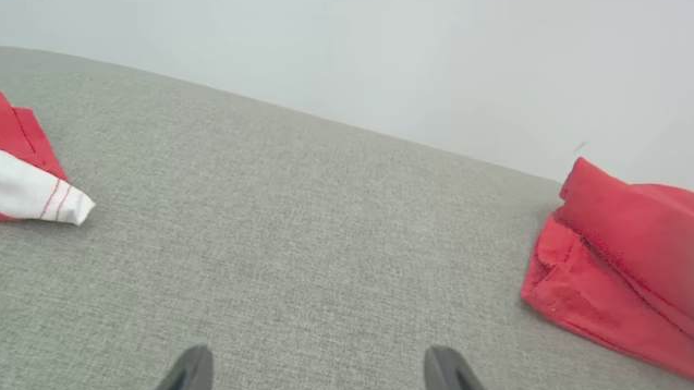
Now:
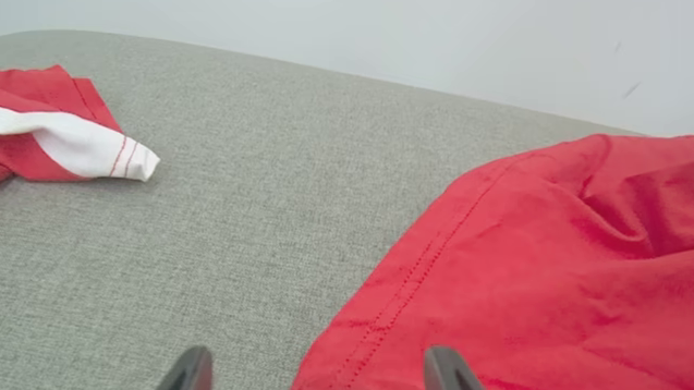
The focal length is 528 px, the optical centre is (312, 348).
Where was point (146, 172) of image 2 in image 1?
[79, 217]
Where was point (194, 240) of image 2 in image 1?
[124, 291]
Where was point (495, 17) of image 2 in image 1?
[454, 67]
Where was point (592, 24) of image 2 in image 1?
[546, 80]
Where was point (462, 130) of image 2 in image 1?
[412, 183]
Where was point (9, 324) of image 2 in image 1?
out of view
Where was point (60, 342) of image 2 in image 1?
out of view
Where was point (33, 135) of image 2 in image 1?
out of view
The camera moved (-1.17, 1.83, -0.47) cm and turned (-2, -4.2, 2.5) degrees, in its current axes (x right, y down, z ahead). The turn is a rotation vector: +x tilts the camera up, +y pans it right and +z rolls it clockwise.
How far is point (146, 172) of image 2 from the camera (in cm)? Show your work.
Match in image 1: (79, 217)
Lens distortion: small
Without the rotation = (79, 217) rotated by (2, 4.2, -2.5) degrees = (116, 211)
Disparity in y = 211 - 172 = 39 px
Pixels from centre = 211 - 348 = -137 px
Depth = (focal length × move down - pixels from centre × move ahead) / disparity = (528 × 1.83 - (-137) × (-0.47)) / 39 = (966.24 - 64.39) / 39 = 901.85 / 39 = 23.1 cm
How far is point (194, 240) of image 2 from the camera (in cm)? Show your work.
Match in image 1: (124, 291)
Lens distortion: small
Without the rotation = (124, 291) rotated by (2, 4.2, -2.5) degrees = (163, 281)
Disparity in y = 281 - 240 = 41 px
Pixels from centre = 281 - 348 = -67 px
Depth = (focal length × move down - pixels from centre × move ahead) / disparity = (528 × 1.83 - (-67) × (-0.47)) / 41 = (966.24 - 31.49) / 41 = 934.75 / 41 = 22.8 cm
